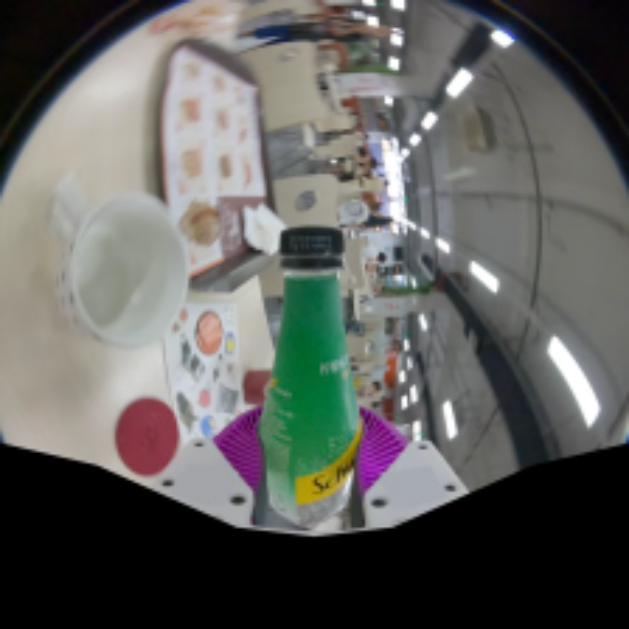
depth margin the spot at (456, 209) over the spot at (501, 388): 2.27 metres
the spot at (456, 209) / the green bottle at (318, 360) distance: 6.73 metres
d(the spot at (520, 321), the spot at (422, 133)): 6.20 metres
